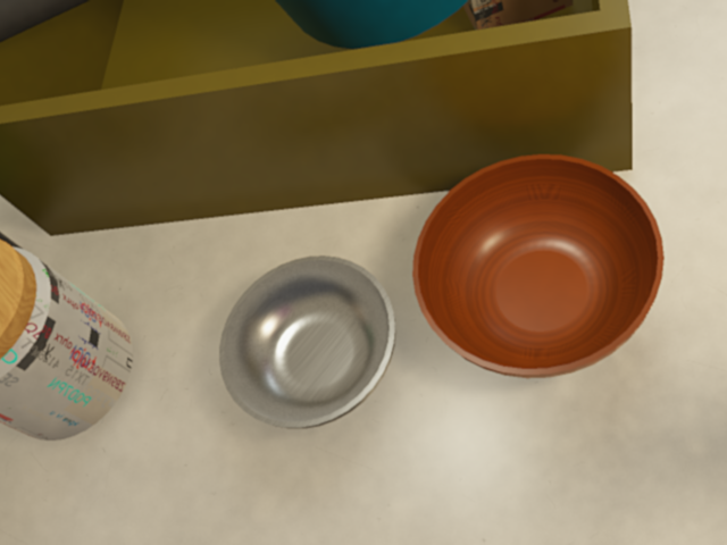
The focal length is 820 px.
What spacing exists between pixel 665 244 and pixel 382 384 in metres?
0.18

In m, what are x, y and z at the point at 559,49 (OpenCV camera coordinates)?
(0.096, -0.109, 0.398)

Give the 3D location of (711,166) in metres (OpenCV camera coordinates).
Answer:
(0.203, -0.062, 0.469)

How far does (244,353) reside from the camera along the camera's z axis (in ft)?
1.58

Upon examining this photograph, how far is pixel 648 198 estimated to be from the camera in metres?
0.47

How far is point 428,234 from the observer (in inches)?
17.95

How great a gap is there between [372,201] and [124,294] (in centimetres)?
17.6

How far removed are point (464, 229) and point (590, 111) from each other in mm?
96

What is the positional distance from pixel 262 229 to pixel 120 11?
0.886 ft

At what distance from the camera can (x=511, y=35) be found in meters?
0.40

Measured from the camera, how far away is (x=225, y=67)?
0.62m

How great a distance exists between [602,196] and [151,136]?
0.26 meters

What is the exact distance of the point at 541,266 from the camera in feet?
1.53

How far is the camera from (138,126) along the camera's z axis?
47.3cm

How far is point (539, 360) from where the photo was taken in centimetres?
43.3

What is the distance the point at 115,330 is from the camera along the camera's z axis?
0.51 m

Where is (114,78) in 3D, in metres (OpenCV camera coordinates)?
(-0.194, -0.151, 0.648)
